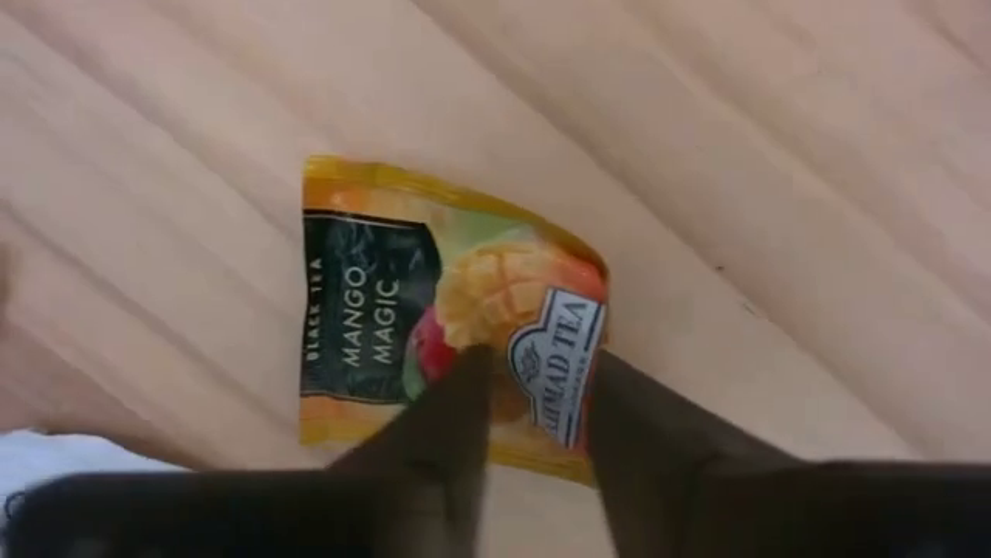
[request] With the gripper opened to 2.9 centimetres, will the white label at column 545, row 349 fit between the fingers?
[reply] yes
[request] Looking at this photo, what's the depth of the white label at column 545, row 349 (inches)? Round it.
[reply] 4
